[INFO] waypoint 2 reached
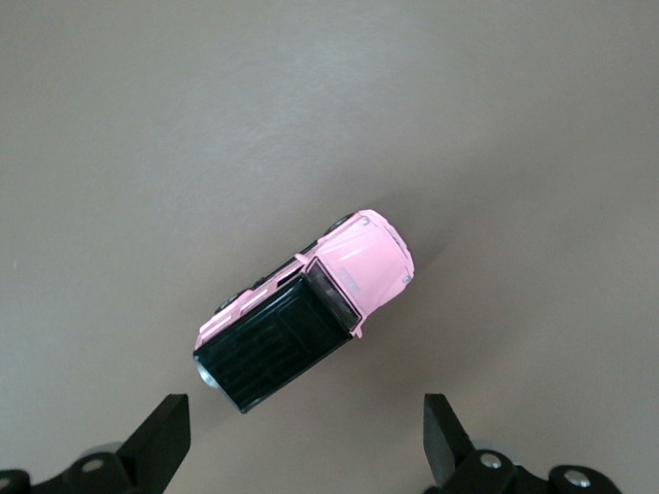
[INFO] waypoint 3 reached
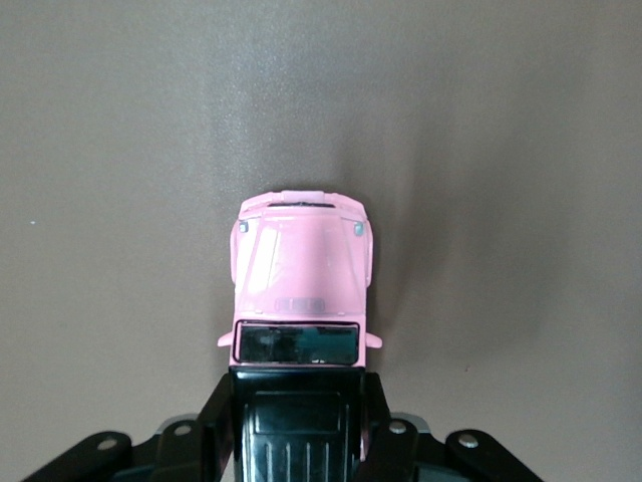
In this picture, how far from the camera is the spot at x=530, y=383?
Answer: Looks like 176 millimeters.
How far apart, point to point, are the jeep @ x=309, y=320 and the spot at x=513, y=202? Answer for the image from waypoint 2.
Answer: That's roughly 145 millimeters.
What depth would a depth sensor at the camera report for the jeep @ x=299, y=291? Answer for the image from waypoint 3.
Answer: Roughly 131 millimeters.
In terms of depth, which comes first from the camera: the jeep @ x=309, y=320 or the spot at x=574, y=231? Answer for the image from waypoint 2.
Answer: Looks like the jeep @ x=309, y=320.
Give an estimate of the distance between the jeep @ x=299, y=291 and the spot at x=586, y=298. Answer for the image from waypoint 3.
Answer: Around 127 millimeters, point to point.
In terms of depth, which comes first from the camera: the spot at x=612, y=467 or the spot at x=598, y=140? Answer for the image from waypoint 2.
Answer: The spot at x=598, y=140.
